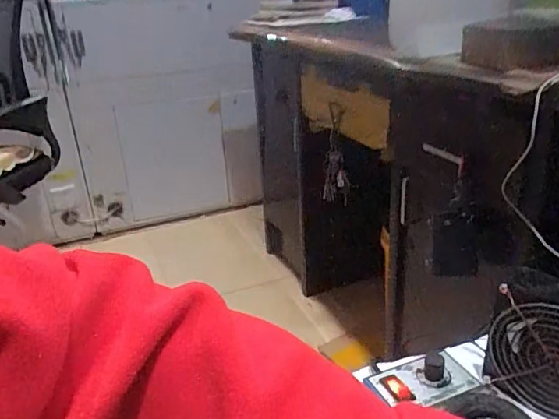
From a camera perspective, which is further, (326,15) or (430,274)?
(326,15)

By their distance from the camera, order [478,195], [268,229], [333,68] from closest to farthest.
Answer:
[478,195] → [333,68] → [268,229]

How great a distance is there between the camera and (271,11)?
4.601 ft

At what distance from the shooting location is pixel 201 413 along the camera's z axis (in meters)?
0.26

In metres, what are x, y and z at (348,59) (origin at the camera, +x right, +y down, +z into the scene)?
(0.137, -0.296, 0.996)

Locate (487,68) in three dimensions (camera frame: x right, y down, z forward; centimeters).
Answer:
(25.2, -17.0, 61.3)

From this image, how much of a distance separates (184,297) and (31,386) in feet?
0.28

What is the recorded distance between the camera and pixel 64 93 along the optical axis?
1.68 metres

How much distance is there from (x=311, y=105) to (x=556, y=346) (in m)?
0.94

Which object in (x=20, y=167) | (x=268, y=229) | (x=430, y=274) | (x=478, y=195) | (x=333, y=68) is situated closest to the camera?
(x=478, y=195)

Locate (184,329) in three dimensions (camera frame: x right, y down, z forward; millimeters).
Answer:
(-51, 64, 269)

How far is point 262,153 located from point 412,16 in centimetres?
120.9

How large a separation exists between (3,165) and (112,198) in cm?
71.3

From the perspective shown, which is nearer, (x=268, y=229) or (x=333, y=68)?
(x=333, y=68)

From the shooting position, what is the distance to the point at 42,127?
130.3 cm

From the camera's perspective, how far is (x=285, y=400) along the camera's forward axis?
0.835 ft

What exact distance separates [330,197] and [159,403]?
102.2cm

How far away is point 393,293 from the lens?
3.679ft

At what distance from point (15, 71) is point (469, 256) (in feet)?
3.73

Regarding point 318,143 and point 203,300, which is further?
point 318,143

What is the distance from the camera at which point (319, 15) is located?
1.44m

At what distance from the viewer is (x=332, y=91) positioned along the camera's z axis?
3.592ft

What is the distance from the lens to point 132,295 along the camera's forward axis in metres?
0.27
